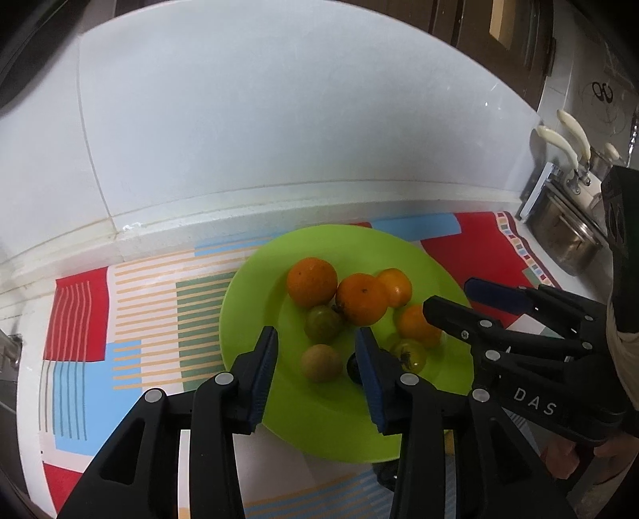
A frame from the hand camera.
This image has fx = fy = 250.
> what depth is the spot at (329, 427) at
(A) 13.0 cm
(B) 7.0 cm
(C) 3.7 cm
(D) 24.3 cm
A
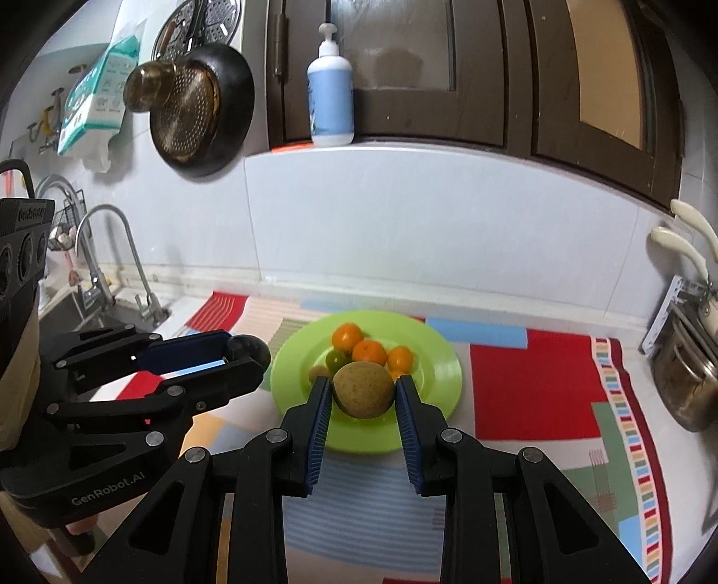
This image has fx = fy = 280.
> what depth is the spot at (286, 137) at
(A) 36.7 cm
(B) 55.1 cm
A
